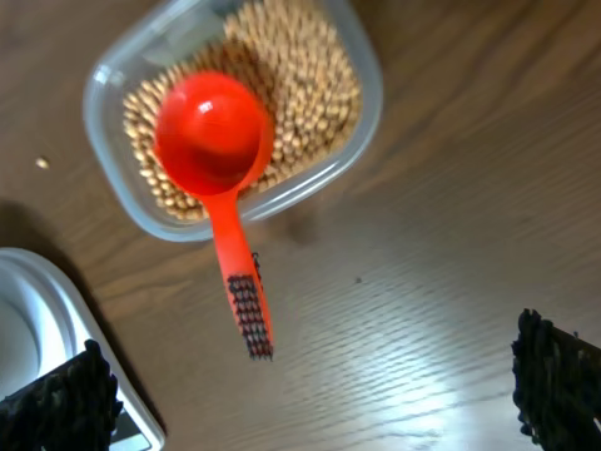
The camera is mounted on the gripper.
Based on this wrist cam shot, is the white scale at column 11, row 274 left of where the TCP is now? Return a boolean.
True
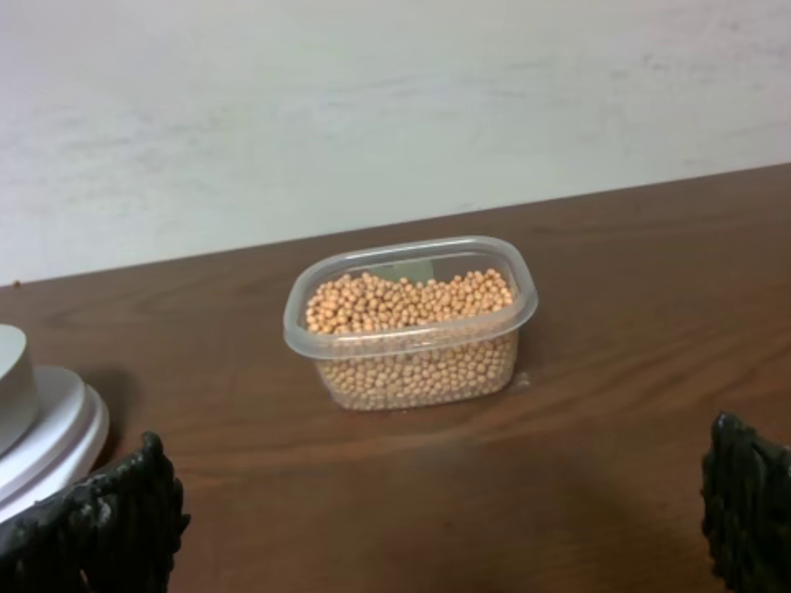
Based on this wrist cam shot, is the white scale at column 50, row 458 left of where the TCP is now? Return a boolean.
True
